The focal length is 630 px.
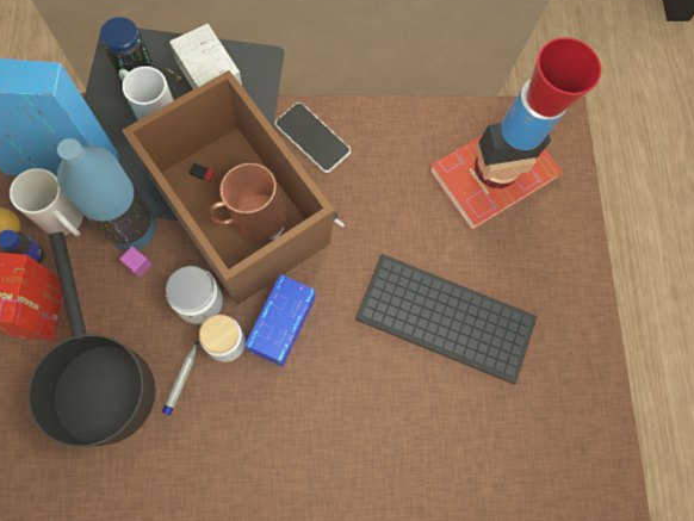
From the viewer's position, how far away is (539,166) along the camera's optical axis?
119.6cm

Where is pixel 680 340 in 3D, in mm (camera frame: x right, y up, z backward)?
(984, -236, -1847)

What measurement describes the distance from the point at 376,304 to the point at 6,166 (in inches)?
27.23

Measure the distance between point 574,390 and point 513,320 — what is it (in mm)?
162

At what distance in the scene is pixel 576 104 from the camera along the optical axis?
4.160 ft

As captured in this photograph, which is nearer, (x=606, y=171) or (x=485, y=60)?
(x=485, y=60)

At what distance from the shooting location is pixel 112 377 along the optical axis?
1054 millimetres

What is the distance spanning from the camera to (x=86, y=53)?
1.612m

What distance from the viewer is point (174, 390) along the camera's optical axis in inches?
41.10

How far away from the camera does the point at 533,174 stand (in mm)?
1191

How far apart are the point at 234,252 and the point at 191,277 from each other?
13.2 cm

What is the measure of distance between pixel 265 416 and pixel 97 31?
3.452 feet

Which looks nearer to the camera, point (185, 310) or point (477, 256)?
point (185, 310)

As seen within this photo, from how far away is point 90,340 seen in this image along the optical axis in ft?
3.316

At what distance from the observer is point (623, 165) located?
2000 millimetres

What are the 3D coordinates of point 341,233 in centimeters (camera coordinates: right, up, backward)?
(-1.0, 5.0, -115.8)
